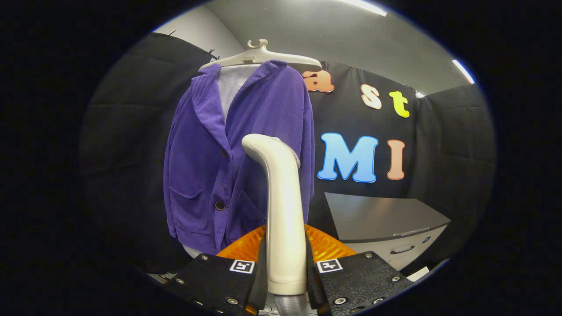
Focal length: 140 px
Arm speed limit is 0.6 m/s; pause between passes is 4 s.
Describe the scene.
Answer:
A gripper holds a white, curved handheld tool in front of a purple jacket on a white hanger. Behind it are dark curtains with colourful letters on them, and a grey cabinet stands to the right. Bright strip lights are visible overhead.
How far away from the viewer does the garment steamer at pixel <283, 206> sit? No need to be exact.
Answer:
Approximately 118 millimeters.
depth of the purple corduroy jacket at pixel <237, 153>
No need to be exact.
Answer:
Approximately 260 millimeters.
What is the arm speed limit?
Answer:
0.6 m/s
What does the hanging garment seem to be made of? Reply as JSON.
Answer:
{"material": "fabric"}
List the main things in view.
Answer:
Jacket, hanger, white handheld tool, letters, grey cabinet, gripper
